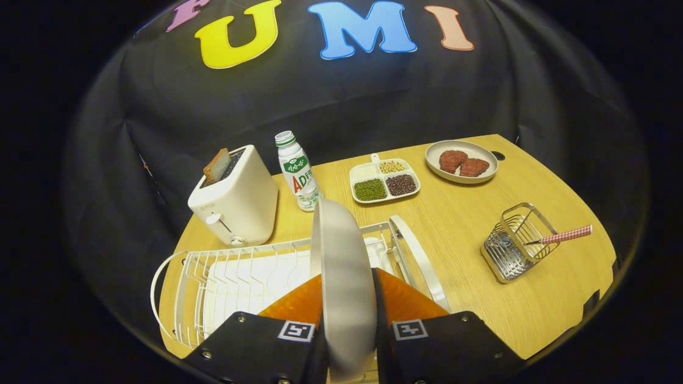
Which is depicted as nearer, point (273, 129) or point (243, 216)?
point (243, 216)

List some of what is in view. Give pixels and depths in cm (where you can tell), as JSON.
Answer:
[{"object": "plate", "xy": [342, 270]}, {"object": "dish rack", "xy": [235, 273], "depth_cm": 32.6}, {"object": "worktop", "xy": [467, 283], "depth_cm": 21.7}]

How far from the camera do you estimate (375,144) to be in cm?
71.1

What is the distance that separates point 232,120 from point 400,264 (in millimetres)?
675

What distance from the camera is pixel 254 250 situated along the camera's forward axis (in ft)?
0.96

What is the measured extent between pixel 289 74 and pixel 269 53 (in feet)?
0.38

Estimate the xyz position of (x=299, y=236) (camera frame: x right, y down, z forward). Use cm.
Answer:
(-8.4, 10.0, 38.2)

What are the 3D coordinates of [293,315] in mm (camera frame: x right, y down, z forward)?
(-25, 68, 76)

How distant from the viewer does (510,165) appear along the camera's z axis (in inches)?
15.73

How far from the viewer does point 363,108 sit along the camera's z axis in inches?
24.33

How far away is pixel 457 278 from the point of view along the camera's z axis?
230 millimetres

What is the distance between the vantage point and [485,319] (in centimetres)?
15.6

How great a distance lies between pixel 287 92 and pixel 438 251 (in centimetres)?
63.2

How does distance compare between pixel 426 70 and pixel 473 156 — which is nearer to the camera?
pixel 473 156

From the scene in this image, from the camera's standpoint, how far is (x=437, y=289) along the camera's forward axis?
13.3 centimetres

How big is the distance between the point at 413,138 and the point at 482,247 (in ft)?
1.91

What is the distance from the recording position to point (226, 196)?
30.0cm

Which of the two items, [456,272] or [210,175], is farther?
[210,175]
